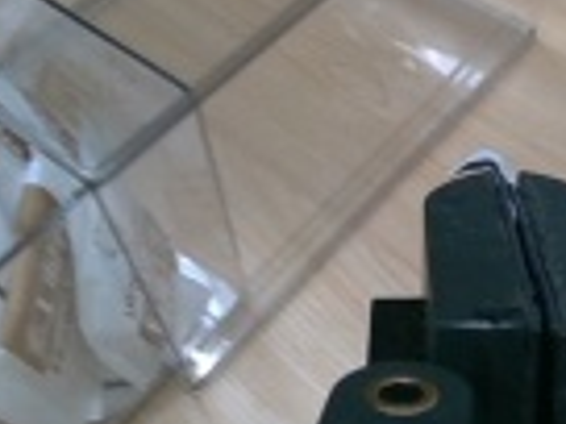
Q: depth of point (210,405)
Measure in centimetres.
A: 27.7 cm.
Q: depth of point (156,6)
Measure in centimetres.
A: 37.4 cm.
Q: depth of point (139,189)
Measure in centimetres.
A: 20.2 cm.
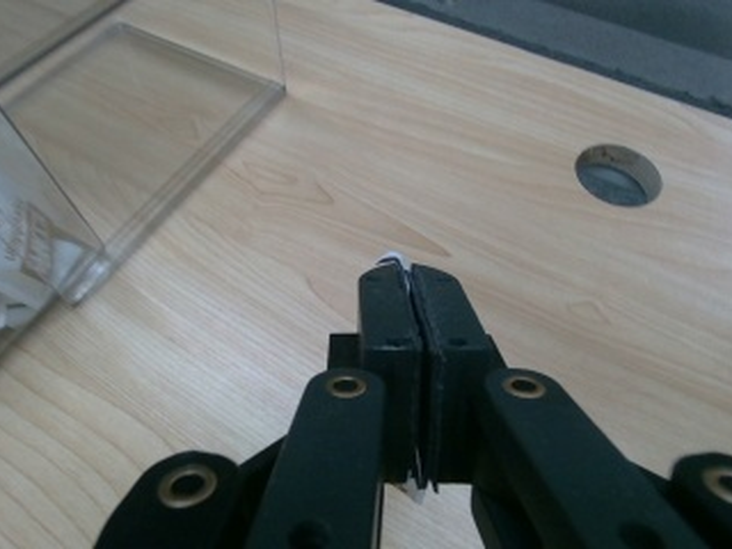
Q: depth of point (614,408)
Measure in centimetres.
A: 22.1 cm.
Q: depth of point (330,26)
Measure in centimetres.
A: 36.5 cm.
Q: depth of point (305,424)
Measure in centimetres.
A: 6.4 cm.
